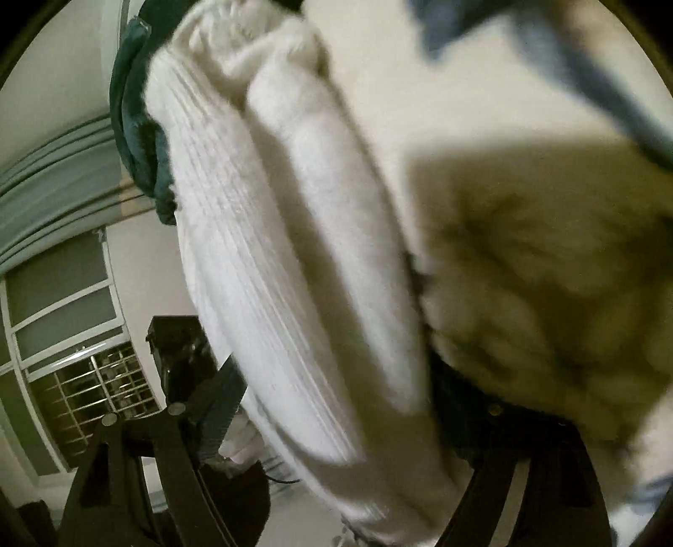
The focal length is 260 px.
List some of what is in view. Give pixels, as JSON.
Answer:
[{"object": "dark green garment", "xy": [138, 117]}, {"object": "barred window", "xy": [93, 387]}]

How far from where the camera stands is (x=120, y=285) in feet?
3.477

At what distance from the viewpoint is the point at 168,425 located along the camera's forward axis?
0.064m

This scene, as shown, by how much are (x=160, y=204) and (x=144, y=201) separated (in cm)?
50.0

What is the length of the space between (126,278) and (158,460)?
1508 mm

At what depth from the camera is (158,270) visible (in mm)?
1165

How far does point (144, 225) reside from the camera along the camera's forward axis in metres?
1.135

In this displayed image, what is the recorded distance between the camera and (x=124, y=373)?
1101 millimetres

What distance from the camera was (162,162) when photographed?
1.718ft

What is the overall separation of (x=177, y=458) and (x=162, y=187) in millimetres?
890

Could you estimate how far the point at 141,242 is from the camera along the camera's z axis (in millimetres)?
1127

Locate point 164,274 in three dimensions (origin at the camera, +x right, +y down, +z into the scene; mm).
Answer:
(-927, -51, 1179)

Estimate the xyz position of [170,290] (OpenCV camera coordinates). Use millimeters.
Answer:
(-892, 35, 1187)

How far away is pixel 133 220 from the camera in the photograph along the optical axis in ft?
3.610
